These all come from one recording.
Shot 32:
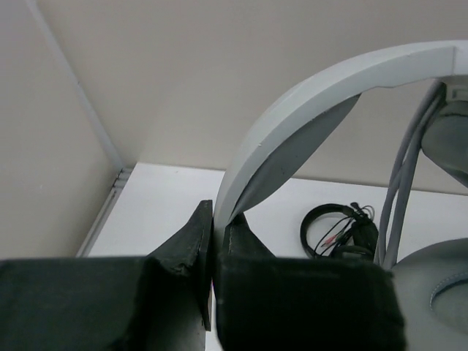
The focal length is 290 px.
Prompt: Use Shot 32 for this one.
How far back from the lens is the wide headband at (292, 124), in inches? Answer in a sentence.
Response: It's roughly 3.5 inches from the lens.

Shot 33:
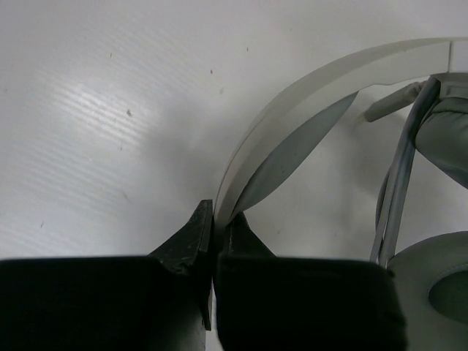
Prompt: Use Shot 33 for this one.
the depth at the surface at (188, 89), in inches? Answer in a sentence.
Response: It's 7.8 inches away.

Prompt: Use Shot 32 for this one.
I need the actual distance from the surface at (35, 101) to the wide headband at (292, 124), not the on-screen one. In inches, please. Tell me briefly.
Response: Approximately 25.8 inches.

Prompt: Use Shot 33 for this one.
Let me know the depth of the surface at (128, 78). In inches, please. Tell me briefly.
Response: 7.4 inches.

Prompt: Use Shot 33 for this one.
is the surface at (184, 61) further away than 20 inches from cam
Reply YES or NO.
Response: NO

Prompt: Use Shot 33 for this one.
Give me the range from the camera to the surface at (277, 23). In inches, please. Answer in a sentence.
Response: The camera is 8.1 inches from the surface at (277, 23).

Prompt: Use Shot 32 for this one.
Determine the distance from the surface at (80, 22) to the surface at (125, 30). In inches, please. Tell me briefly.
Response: approx 3.7 inches

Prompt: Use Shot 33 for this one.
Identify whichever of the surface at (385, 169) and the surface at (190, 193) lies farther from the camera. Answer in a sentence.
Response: The surface at (385, 169) lies farther out.

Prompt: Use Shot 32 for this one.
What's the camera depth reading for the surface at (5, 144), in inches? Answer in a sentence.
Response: The depth is 20.3 inches.

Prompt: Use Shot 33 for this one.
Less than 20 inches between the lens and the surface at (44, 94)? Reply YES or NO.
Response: YES

